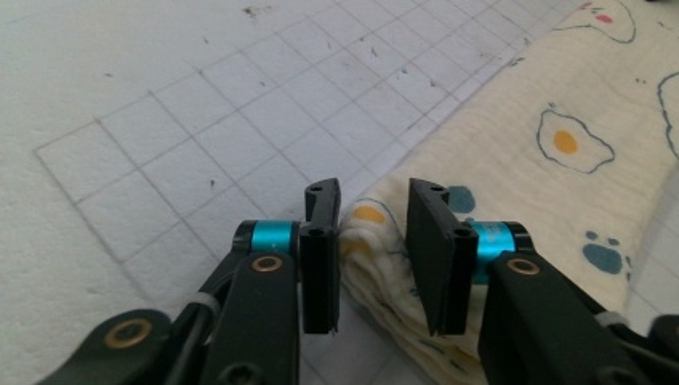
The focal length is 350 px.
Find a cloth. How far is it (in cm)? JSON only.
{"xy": [550, 156], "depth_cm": 11.6}
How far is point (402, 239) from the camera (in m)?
0.09
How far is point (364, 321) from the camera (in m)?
0.10
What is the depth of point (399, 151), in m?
0.13
